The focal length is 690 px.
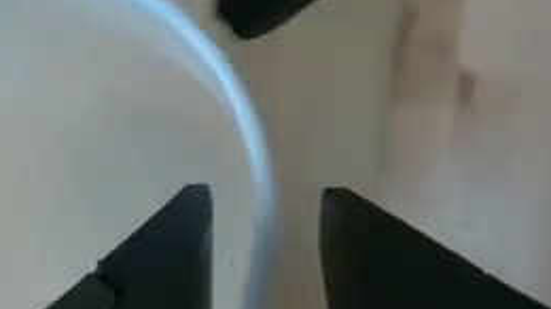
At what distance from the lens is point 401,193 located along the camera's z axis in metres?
0.356

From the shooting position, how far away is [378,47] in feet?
1.188

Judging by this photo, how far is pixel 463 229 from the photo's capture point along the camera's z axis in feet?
1.155

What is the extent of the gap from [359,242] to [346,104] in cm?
27.7

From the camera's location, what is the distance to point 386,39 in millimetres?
362

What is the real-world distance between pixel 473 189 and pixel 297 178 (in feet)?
0.284

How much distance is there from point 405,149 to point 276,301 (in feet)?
0.330

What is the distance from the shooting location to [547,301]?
34.7cm

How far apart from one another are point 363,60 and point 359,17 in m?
0.023

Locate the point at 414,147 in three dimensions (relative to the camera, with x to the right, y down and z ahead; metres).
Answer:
(0.069, -0.004, 0.357)

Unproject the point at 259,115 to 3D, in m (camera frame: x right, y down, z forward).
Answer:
(-0.009, -0.021, 0.363)

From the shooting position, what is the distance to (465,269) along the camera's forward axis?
79 mm

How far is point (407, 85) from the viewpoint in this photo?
360mm

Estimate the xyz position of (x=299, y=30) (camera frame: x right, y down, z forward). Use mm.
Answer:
(12, -66, 366)

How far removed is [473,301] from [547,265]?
0.301 metres

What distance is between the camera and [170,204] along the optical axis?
0.316ft

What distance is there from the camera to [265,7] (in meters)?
0.142
